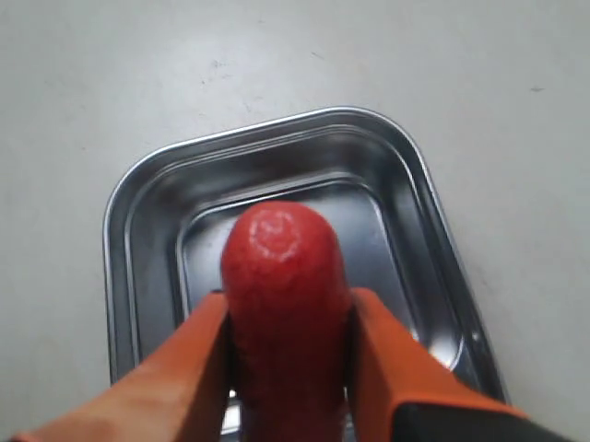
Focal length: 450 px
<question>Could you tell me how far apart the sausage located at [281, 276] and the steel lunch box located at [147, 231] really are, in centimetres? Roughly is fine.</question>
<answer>About 16 cm.</answer>
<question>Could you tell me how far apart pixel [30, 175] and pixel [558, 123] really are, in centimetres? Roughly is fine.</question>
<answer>About 33 cm.</answer>
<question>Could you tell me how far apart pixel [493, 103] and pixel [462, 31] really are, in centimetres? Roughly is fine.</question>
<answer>About 5 cm.</answer>
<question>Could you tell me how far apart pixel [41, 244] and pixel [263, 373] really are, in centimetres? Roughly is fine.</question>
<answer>About 25 cm.</answer>
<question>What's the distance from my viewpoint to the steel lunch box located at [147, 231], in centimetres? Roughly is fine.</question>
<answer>About 23 cm.</answer>
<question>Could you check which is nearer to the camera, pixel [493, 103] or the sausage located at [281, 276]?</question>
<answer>The sausage located at [281, 276].</answer>
